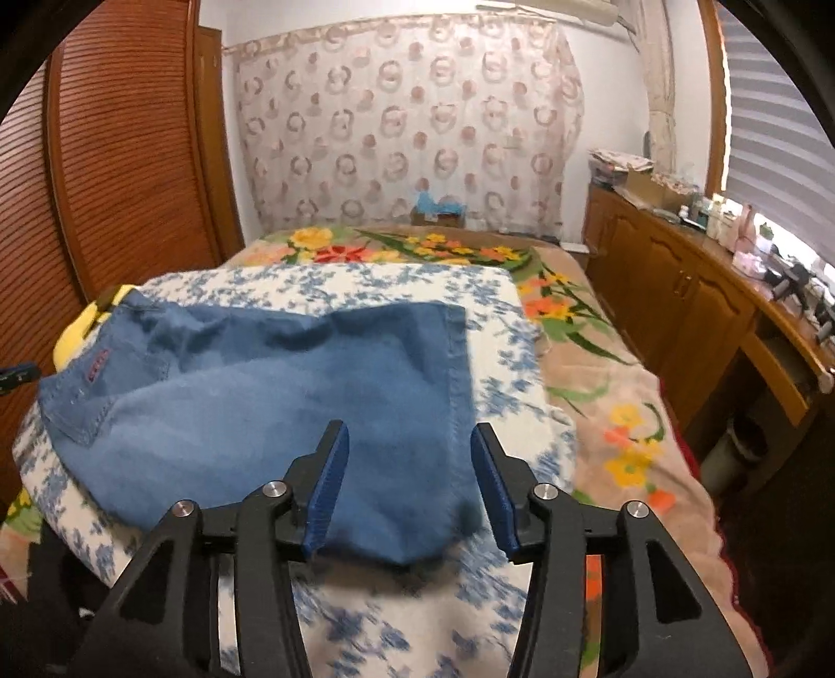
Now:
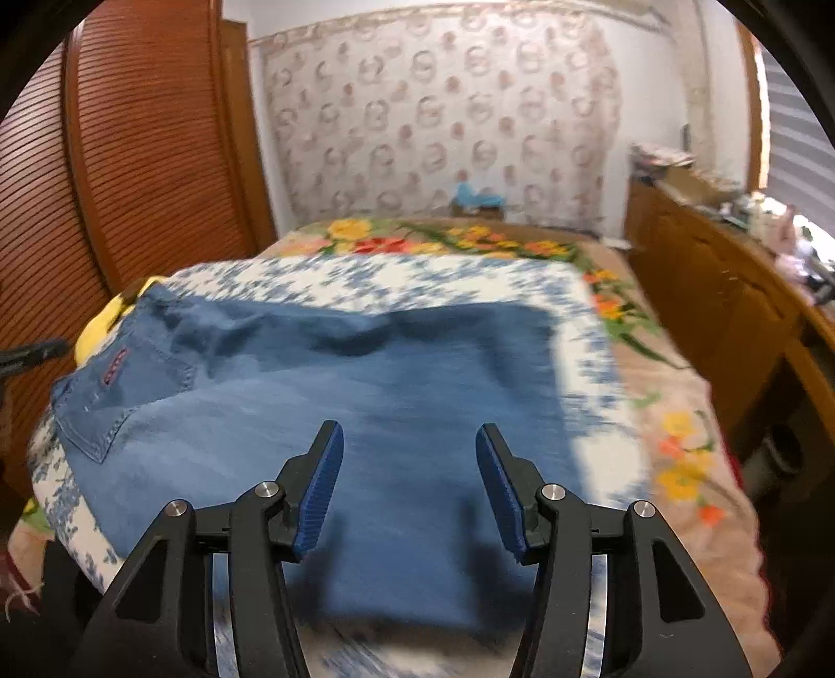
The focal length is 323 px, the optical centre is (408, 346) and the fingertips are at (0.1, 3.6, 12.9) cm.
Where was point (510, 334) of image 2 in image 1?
[426, 327]
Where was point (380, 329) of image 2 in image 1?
[321, 327]
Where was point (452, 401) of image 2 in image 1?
[377, 382]
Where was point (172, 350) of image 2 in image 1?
[148, 350]
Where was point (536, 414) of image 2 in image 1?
[447, 393]
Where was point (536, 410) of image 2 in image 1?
[447, 389]
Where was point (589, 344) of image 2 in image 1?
[511, 338]
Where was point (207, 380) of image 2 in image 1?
[179, 373]
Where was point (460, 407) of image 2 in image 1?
[383, 386]
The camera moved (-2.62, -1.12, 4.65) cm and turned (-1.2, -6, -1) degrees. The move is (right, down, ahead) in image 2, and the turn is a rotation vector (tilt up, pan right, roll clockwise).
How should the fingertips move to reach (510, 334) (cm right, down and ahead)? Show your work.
Same point in image 1: (426, 327)
Lens distortion: too large to triangulate
Depth ~ 21.5 cm
Right of the camera ~ 7.0 cm
Down from the camera ~ -0.8 cm
From the fingertips = (right, down, depth) - fingertips = (7.0, -0.8, 21.5) - (0.1, 3.6, 12.9) = (6.9, -4.4, 8.6) cm
Between the fingers? no
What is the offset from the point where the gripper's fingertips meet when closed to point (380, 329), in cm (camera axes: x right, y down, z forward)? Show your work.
Same point in image 1: (321, 327)
Lens distortion: too large to triangulate
Depth ~ 25.0 cm
Right of the camera = (x - centre x) * depth / focal length = (380 - 408) * 25.0 / 323 = -2.2 cm
Down from the camera = (y - centre y) * depth / focal length = (329 - 346) * 25.0 / 323 = -1.3 cm
From the fingertips = (right, down, depth) - fingertips = (-2.2, -1.3, 25.0) - (0.1, 3.6, 12.9) = (-2.3, -4.9, 12.1) cm
Between the fingers? no
